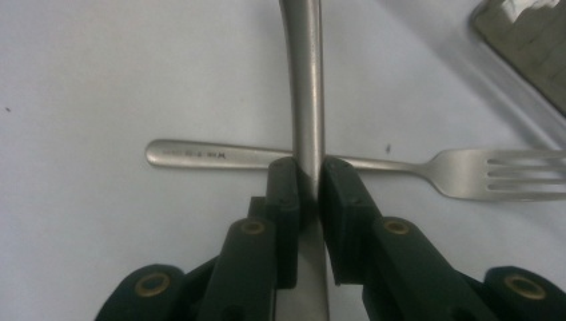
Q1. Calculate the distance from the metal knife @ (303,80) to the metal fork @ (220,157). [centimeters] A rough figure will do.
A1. 6

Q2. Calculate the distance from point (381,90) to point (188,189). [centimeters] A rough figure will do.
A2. 10

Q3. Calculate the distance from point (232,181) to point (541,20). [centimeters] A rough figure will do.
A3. 16

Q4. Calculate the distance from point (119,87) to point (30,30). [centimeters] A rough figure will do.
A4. 6

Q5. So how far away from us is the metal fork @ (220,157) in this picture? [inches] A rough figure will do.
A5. 5

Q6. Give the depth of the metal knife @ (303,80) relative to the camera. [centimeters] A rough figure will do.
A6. 9

